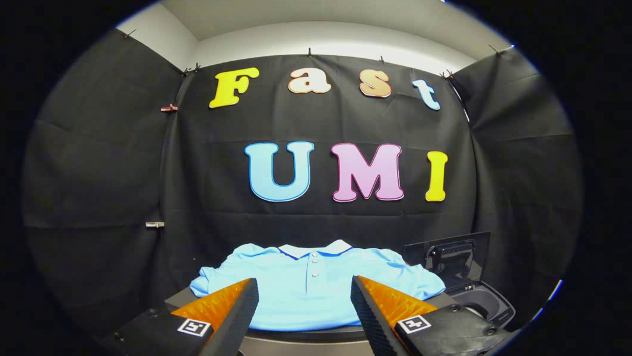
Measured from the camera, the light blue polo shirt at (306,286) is 23 centimetres away.
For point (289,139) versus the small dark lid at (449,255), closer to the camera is the small dark lid at (449,255).
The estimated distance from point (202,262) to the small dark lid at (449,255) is 113 centimetres.
